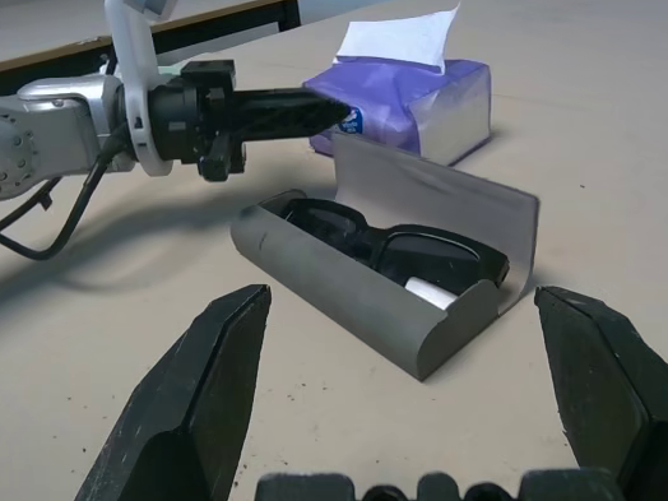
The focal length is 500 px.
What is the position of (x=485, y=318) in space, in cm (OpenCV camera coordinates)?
(6.9, 3.1, 22.7)

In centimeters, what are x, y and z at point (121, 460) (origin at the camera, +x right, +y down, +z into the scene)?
(-3.0, 3.0, 7.2)

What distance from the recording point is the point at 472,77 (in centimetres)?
37.2

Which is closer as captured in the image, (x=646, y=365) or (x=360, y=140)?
(x=646, y=365)

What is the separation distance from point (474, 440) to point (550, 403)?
3.6 cm

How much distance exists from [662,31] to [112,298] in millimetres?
747

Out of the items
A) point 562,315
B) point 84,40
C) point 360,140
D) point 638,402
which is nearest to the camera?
point 638,402

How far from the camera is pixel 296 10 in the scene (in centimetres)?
143.9

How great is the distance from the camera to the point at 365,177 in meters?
0.301

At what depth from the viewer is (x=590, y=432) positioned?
9.2cm

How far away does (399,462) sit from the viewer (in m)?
0.178

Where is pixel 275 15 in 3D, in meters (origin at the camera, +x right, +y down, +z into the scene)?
(-0.158, -0.649, 1.401)

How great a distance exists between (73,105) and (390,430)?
24.2 centimetres

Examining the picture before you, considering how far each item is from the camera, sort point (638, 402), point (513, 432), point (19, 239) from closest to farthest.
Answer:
point (638, 402)
point (513, 432)
point (19, 239)

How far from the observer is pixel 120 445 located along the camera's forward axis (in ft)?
0.246

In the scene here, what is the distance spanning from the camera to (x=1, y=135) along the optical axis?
0.267 m

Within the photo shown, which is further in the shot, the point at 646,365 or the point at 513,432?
the point at 513,432

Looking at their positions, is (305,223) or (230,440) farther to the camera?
(305,223)

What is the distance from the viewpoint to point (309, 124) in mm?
312

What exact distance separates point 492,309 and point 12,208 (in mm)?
368

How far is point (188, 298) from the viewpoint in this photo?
0.274 m

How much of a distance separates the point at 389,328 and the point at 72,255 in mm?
224

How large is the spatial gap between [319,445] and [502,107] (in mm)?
393
